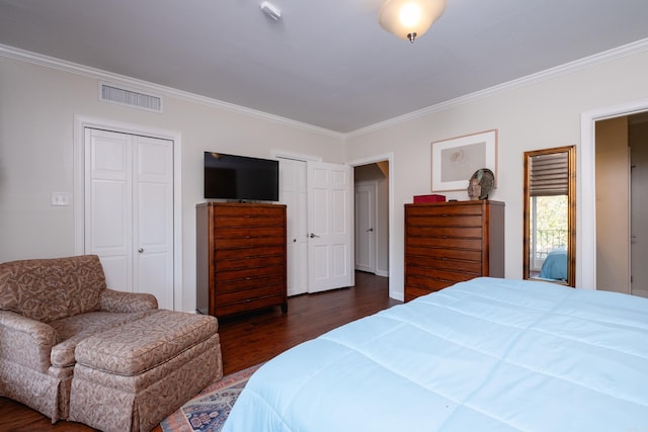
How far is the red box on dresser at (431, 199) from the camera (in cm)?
332.4
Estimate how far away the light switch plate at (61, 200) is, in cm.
270.3
